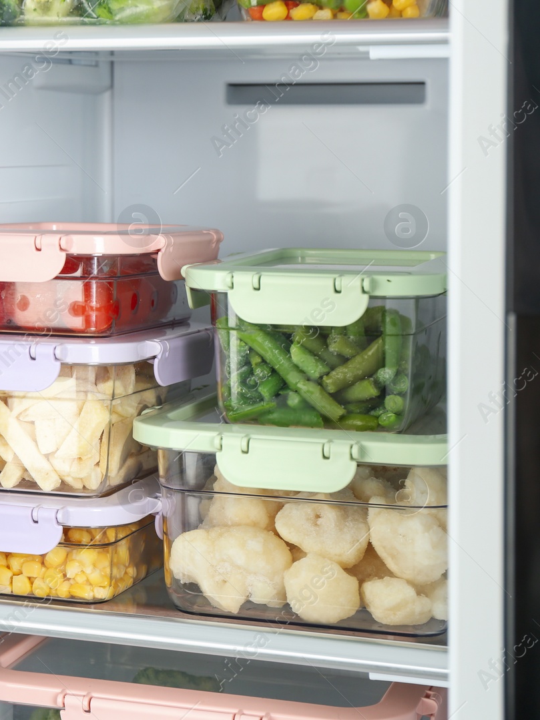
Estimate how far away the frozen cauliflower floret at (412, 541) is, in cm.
125.6
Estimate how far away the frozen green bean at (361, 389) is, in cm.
127.5
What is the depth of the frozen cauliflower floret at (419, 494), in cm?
125.7
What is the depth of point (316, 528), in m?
1.275
